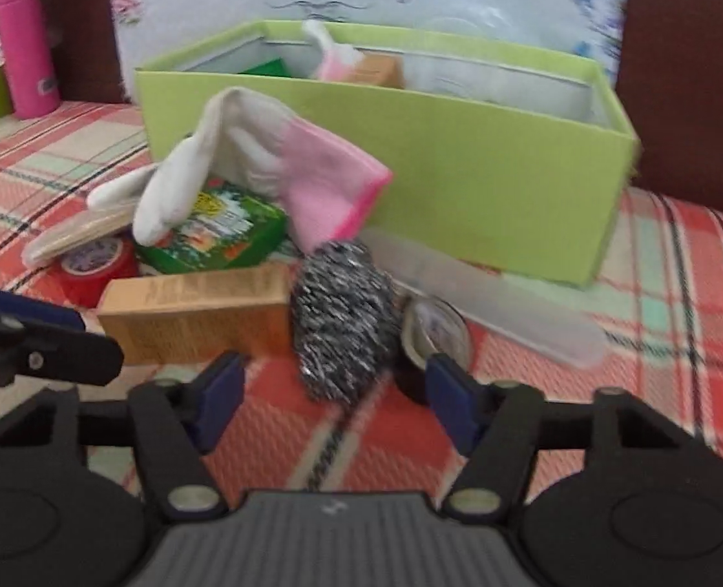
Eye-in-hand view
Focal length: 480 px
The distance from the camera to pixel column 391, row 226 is 0.252 m.
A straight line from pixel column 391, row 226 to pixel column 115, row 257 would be 0.145 m long.
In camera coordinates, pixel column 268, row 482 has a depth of 0.158 m.
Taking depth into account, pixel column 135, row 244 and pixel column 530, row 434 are 0.223 m apart.
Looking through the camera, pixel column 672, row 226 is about 0.281 m away.
